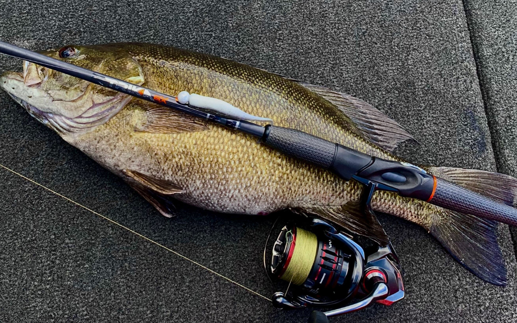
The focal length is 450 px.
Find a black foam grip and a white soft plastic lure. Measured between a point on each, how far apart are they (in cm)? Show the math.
Black foam grip: at (301, 145), depth ≈ 39.0 cm
White soft plastic lure: at (217, 107), depth ≈ 37.7 cm
Difference across the image ≈ 7.9 cm
Depth difference = 39.0 − 37.7 = 1.3 cm
Total distance = √(difference across the image² + depth difference²) = √(7.9² + 1.3²) = 8.0 cm
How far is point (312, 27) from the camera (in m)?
0.523
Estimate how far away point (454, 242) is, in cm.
45.5
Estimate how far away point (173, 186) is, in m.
0.411
